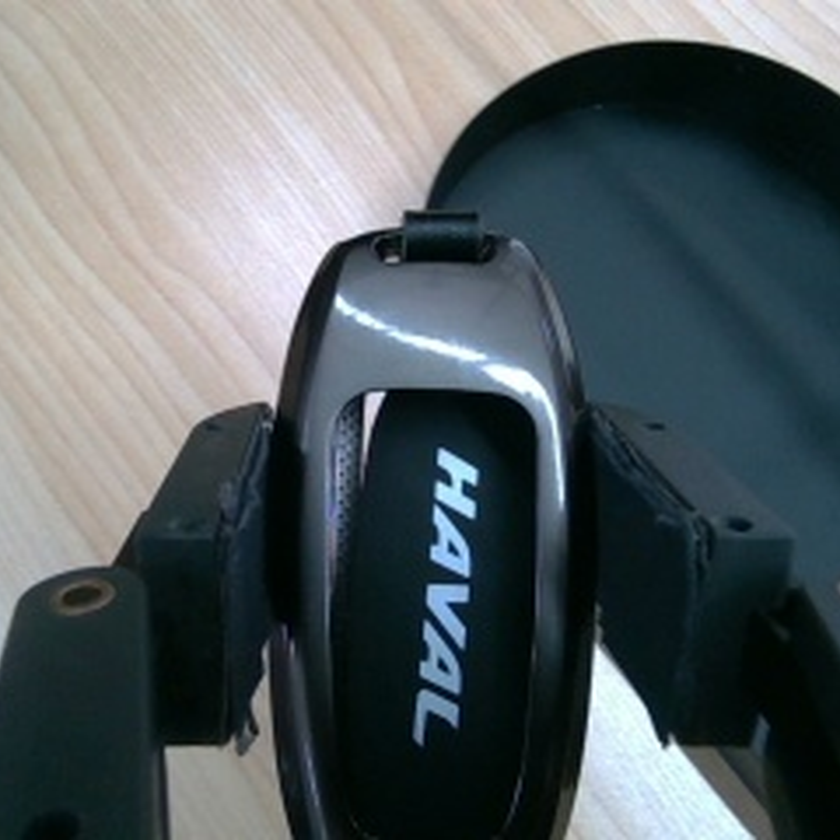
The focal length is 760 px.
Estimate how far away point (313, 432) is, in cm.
8.4
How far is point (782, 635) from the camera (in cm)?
6.6
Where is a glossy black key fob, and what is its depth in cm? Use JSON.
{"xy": [428, 526], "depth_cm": 8.3}
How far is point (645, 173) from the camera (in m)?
0.256
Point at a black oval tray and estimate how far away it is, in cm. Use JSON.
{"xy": [757, 278], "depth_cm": 24.5}
